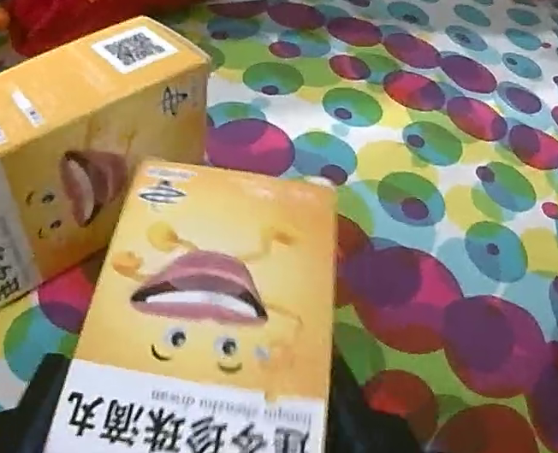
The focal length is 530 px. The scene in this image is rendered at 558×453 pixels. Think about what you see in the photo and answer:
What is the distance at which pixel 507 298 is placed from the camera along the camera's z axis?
0.497ft

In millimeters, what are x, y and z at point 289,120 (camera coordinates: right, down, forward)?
(4, -39, 189)

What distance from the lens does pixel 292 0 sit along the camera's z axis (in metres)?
0.251

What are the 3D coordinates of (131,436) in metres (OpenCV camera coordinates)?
(-0.025, 0.038, 0.086)

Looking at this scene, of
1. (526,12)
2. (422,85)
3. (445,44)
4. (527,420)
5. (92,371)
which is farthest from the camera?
(526,12)

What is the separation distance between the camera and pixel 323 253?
0.117m

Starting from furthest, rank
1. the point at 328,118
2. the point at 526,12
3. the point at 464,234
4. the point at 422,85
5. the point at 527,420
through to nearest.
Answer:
1. the point at 526,12
2. the point at 422,85
3. the point at 328,118
4. the point at 464,234
5. the point at 527,420

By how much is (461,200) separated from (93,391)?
136 millimetres

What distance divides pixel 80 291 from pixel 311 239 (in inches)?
2.52

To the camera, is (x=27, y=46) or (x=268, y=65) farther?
(x=268, y=65)

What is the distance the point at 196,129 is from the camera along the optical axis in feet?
0.449

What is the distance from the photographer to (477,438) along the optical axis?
12.2 cm

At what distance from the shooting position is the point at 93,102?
109mm

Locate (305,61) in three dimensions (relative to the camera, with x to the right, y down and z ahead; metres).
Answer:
(0.013, -0.069, 0.215)

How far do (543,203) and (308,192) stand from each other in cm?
10.7

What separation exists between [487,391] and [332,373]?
0.054m

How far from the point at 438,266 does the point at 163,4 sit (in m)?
0.151

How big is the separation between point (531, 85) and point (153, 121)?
0.197 m

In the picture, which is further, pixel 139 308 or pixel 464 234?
pixel 464 234

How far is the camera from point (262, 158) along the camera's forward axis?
0.574 ft

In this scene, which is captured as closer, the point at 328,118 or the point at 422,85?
the point at 328,118

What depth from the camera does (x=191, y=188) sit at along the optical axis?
0.124 m

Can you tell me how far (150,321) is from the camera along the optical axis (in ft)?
0.330
